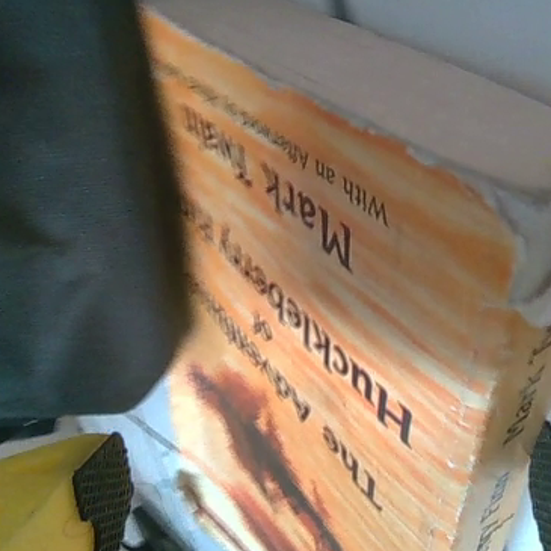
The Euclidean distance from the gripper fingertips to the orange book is 0.040 m.
